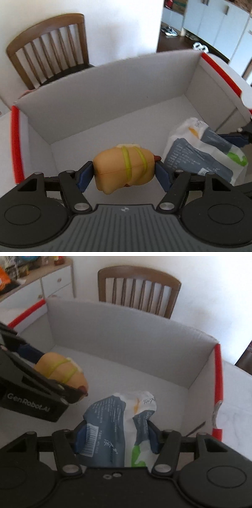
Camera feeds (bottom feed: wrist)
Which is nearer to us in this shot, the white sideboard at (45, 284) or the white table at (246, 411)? white table
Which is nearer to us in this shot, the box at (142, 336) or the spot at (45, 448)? spot at (45, 448)
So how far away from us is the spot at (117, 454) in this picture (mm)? 117
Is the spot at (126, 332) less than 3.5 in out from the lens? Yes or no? no
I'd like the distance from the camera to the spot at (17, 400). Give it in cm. 7.8
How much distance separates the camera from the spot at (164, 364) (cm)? 23.6
